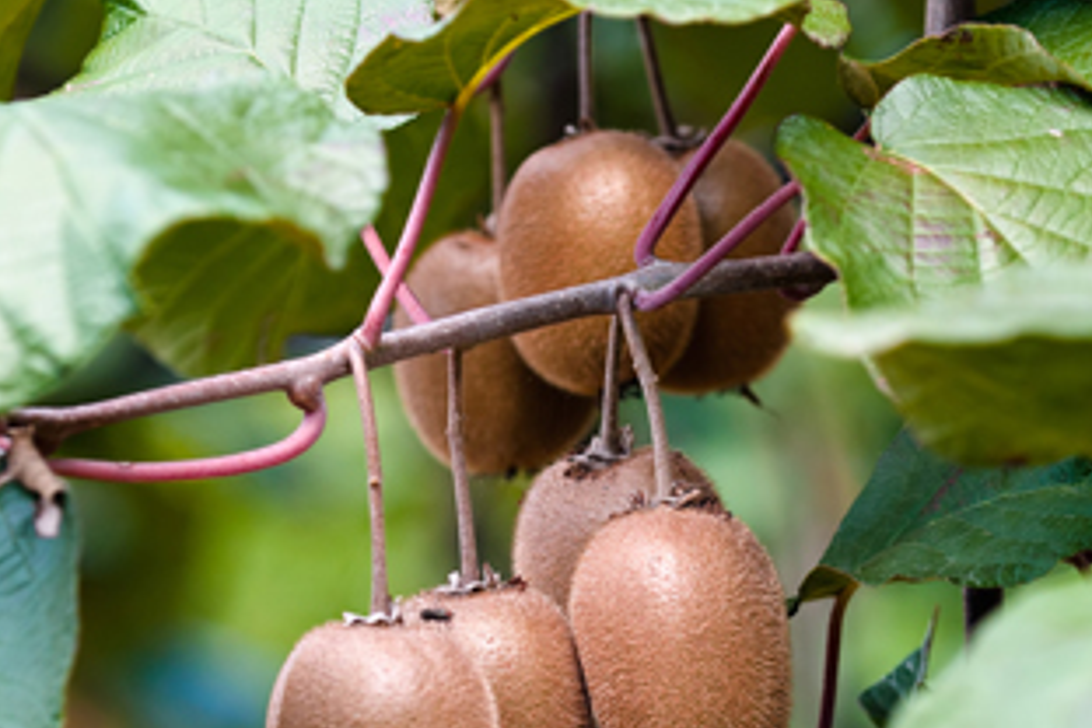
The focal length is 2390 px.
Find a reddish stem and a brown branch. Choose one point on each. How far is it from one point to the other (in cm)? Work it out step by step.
Reddish stem: at (208, 463), depth ≈ 50.2 cm
Brown branch: at (428, 341), depth ≈ 54.2 cm
Difference across the image ≈ 5.2 cm
Depth difference = 54.2 − 50.2 = 4.0 cm
Total distance = √(difference across the image² + depth difference²) = √(5.2² + 4.0²) = 6.6 cm
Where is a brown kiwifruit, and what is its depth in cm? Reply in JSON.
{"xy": [684, 645], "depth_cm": 52.6}
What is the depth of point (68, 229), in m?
0.44
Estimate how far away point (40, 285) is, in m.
0.44
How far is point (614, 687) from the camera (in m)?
0.53
